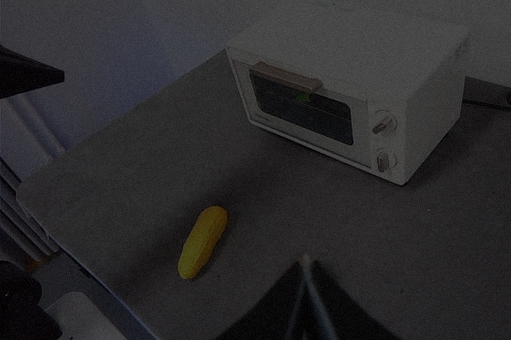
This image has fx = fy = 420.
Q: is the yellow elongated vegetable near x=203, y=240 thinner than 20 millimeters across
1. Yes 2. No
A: 2
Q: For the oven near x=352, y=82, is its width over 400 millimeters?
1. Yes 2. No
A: 2
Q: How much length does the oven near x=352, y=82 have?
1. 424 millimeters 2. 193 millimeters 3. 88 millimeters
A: 1
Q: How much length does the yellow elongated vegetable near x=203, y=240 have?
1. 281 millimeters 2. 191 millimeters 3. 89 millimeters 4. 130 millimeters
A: 4
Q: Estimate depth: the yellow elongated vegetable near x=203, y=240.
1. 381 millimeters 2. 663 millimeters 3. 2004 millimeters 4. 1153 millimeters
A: 2
